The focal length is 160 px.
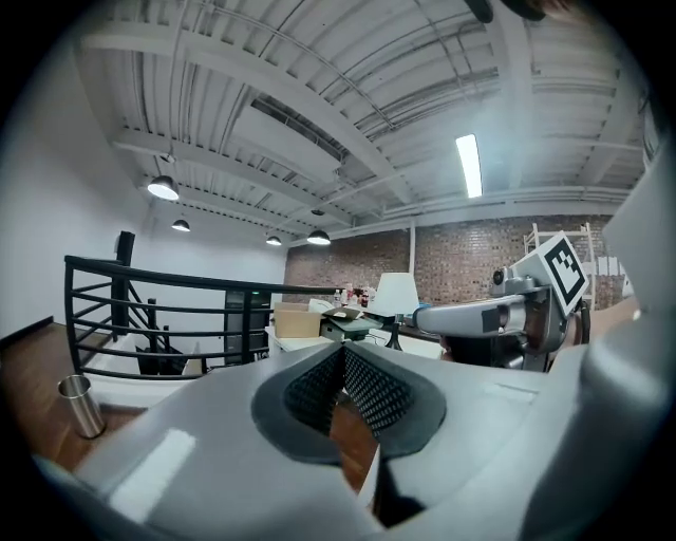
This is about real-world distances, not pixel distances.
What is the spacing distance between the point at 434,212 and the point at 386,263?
1.557 meters

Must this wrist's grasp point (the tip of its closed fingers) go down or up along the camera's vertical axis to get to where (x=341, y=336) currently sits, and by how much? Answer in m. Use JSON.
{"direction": "down", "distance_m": 0.285}

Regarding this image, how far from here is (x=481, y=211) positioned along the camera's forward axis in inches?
90.96

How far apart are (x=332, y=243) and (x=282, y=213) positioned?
187.1cm

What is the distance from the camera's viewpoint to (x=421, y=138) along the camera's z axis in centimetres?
166.2

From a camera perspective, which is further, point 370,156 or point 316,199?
point 316,199

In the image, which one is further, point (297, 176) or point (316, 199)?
point (316, 199)

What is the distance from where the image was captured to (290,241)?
7026 mm

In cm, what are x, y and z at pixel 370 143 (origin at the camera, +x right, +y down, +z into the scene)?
(43.2, -170.7, 185.7)

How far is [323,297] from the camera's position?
5034 millimetres

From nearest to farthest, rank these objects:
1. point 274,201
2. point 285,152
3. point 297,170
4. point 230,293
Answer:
point 285,152 → point 297,170 → point 274,201 → point 230,293

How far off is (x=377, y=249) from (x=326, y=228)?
234.2 cm

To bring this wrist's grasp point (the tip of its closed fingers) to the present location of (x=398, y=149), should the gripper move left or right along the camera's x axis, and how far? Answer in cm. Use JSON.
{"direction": "right", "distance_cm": 86.9}

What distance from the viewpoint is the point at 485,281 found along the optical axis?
86.79 inches

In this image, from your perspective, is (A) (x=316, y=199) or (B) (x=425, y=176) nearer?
(B) (x=425, y=176)

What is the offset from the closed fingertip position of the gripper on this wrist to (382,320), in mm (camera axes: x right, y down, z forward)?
(340, 374, 1091)

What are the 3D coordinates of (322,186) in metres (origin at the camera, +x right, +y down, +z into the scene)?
(-0.345, -1.716, 3.186)

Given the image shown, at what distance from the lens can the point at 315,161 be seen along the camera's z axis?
1.965m

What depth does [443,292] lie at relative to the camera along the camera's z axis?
2.720m

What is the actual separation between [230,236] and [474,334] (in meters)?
6.743

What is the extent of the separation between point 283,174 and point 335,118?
5.839 feet

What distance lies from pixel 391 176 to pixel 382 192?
1.168m

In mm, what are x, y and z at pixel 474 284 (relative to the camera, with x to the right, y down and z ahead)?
(2419, 322, 2329)

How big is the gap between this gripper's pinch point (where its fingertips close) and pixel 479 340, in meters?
0.145

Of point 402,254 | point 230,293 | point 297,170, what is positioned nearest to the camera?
point 297,170

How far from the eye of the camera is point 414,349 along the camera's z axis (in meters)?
0.686

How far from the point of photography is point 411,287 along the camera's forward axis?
0.637 meters
